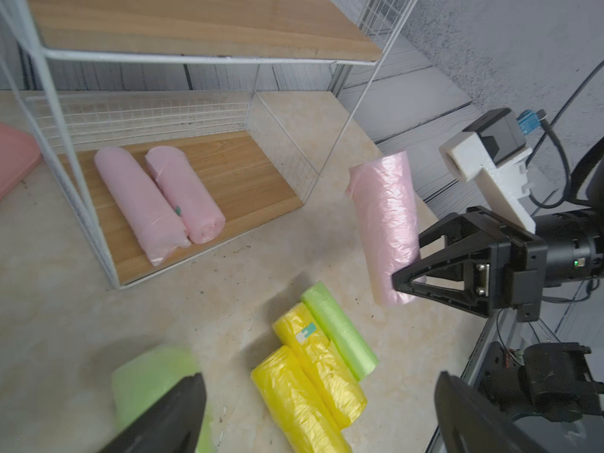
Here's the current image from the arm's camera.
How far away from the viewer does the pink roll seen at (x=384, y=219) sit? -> roughly 21.2 cm
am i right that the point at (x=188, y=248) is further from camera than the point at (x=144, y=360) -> yep
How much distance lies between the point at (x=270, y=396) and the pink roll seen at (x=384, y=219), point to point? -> roughly 20.3 cm
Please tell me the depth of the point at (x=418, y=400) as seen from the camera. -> roughly 35.9 cm
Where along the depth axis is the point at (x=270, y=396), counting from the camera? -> roughly 25.6 cm
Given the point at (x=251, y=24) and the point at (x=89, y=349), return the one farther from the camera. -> the point at (x=89, y=349)
